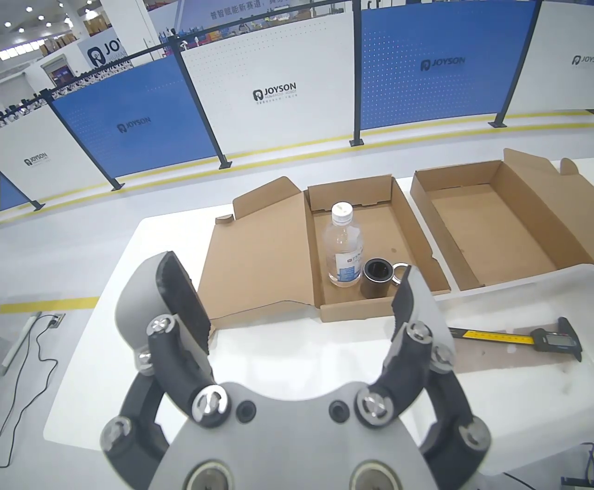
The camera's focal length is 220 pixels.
1. Which is nearest the camera out of the surface at (343, 105) and the surface at (379, 398)?
surface at (379, 398)
2. Which is nearest the camera out of the surface at (501, 146) and the surface at (494, 336)?
surface at (494, 336)
3. Compute the norm of the vector from the surface at (501, 146) to the surface at (494, 336). Measure in m. Leave out the unit.
2.45
4. what depth is the surface at (213, 124) at
Measure in m. Leave out the unit.
2.25
